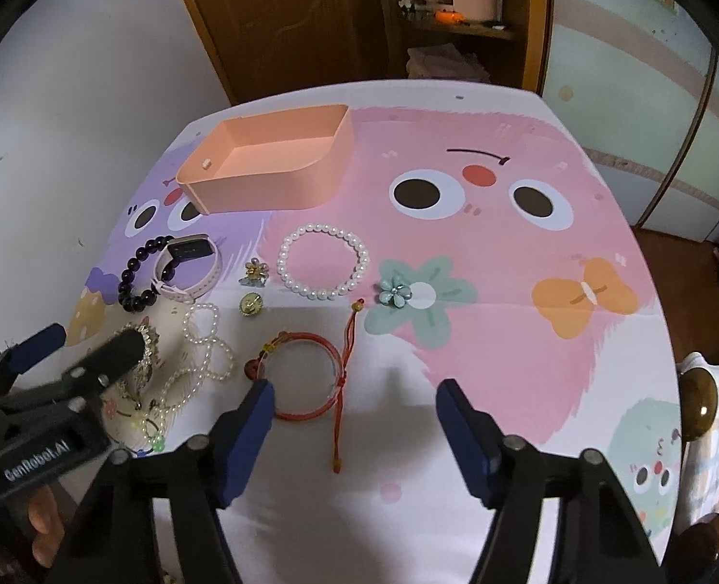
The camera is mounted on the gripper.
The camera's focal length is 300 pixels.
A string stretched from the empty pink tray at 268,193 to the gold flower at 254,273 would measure 7.9 cm.
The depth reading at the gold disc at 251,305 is 21.3 cm.
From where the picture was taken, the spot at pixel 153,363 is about 20.2 cm away.
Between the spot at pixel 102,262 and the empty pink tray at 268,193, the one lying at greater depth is the spot at pixel 102,262.
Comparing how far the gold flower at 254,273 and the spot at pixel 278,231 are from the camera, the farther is the spot at pixel 278,231.
